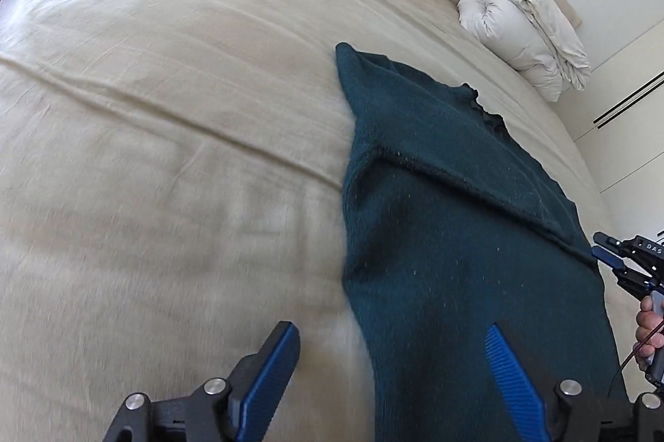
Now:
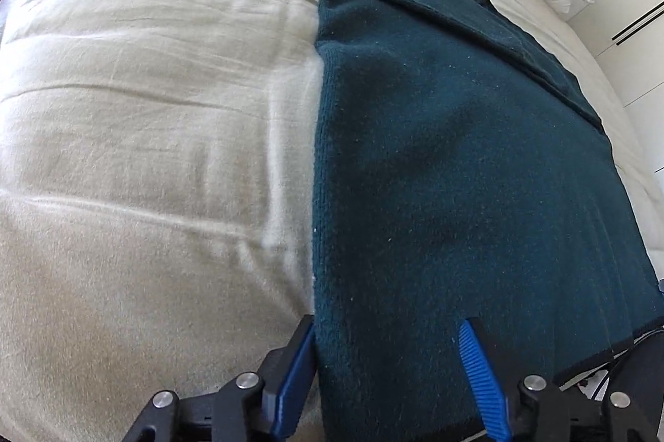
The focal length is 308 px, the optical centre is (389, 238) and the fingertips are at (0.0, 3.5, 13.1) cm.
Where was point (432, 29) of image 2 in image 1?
[461, 206]
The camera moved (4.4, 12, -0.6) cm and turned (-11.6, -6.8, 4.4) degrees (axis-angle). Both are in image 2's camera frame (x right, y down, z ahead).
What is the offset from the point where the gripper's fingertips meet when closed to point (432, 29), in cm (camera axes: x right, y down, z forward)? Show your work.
Same point in image 1: (461, 206)
Lens distortion: too large to triangulate
Depth by eye ≈ 23.9 cm
Right of the camera ≈ 4.1 cm
Down from the camera ≈ -19.8 cm
Offset = (right, down, depth) − fingertips = (4.1, -19.8, 23.9) − (0.0, 3.5, 13.1) = (4.1, -23.3, 10.8) cm
Between the fingers? no
